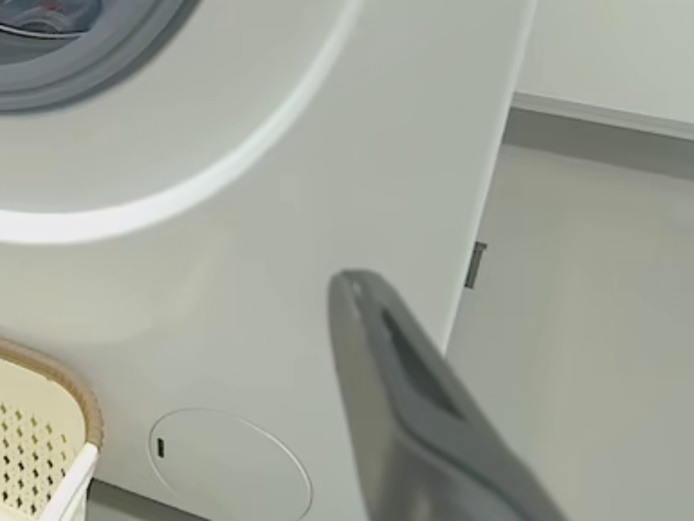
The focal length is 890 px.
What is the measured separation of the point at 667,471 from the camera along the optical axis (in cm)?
68.9

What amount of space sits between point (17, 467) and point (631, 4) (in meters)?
0.718

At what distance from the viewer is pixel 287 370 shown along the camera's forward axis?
467mm

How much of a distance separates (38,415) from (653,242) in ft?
2.141

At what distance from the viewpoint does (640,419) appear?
0.730 m

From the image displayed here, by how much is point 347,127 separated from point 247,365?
0.489 ft

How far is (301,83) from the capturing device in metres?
0.388

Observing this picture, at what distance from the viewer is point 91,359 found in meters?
0.493

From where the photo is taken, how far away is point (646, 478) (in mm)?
680

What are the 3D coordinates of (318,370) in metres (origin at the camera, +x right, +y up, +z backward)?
(-0.015, -0.055, -0.463)

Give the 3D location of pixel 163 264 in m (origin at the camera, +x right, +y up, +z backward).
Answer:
(-0.093, 0.000, -0.445)

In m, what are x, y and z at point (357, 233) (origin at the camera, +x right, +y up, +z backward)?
(0.004, 0.014, -0.414)

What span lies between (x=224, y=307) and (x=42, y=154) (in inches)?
4.88

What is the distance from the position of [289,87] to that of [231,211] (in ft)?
0.213

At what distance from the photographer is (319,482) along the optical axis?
50.9 centimetres

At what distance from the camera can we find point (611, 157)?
106.6 centimetres

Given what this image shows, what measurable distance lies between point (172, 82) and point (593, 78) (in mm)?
650

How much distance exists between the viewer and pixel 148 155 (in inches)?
16.86
